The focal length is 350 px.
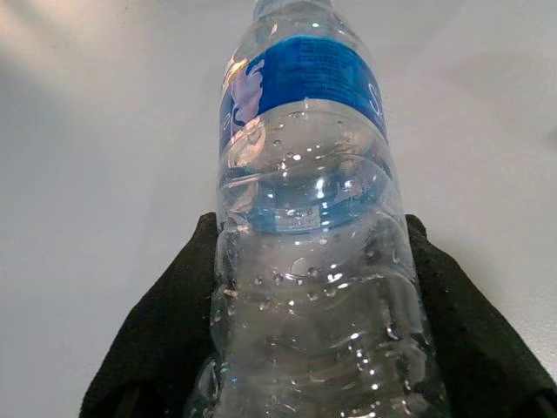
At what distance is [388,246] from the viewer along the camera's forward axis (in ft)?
0.250

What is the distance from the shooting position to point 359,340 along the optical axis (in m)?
0.066

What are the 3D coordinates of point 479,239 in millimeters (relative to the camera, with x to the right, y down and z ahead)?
(64, 11, 109)

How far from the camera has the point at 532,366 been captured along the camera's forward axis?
0.194 feet

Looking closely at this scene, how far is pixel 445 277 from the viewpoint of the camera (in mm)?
71

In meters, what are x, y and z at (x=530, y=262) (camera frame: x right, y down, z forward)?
(0.075, 0.017, 0.102)

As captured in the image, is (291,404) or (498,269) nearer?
(291,404)

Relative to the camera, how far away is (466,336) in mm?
62

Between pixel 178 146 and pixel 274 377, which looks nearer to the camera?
pixel 274 377

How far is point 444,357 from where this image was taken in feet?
0.213

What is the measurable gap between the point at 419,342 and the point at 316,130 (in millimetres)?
52

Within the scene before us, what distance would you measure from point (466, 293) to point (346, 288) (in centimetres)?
2.3

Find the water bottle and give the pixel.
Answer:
(309, 245)

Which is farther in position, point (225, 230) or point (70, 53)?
point (70, 53)

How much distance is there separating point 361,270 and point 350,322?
0.036 feet

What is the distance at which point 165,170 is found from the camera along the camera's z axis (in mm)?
165

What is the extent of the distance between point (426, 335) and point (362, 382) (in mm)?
16

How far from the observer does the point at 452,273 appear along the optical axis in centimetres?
7.2
